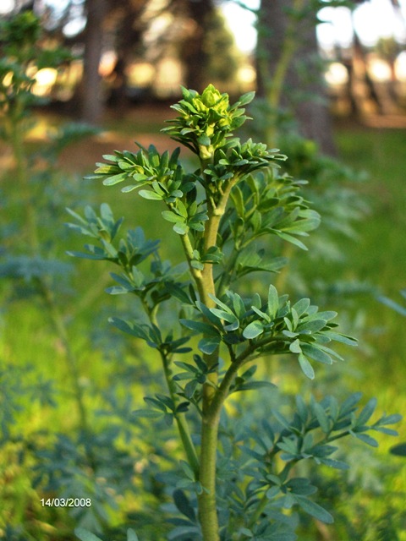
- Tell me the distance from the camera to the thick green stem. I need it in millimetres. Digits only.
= 465
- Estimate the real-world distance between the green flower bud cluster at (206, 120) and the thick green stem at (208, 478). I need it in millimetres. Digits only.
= 181
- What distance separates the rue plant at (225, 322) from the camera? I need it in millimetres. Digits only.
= 453
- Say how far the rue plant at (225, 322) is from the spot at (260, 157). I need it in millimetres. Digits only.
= 85
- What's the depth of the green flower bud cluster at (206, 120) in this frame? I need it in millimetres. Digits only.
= 431
